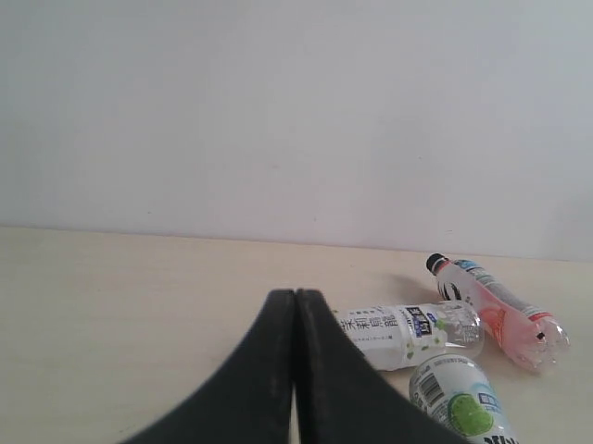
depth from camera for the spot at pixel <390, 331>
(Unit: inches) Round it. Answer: ~18 in
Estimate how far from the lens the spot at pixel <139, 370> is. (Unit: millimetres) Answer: ~421 mm
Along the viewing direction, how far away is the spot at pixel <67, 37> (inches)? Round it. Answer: ~22 in
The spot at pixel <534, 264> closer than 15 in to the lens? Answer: no
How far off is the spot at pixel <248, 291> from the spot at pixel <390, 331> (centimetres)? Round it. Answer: ~20 cm
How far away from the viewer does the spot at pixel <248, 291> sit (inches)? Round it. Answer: ~23 in
